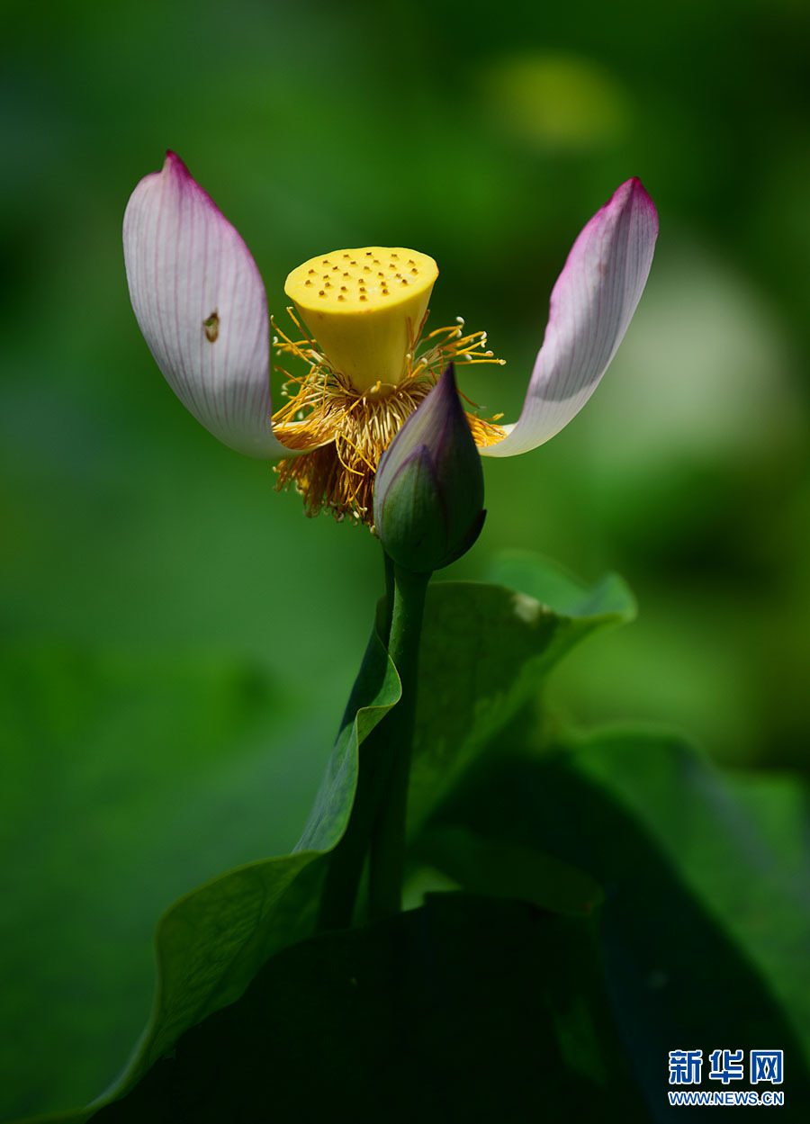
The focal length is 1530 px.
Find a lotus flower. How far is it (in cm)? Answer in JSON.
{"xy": [357, 337], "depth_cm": 38.9}
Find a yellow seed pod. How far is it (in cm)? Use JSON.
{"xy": [364, 308], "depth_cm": 38.1}
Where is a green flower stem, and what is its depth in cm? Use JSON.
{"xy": [361, 808], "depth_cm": 41.1}
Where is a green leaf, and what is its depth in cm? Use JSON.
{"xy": [493, 662], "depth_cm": 44.0}
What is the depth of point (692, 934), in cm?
52.4
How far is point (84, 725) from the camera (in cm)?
58.6
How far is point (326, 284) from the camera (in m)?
0.393
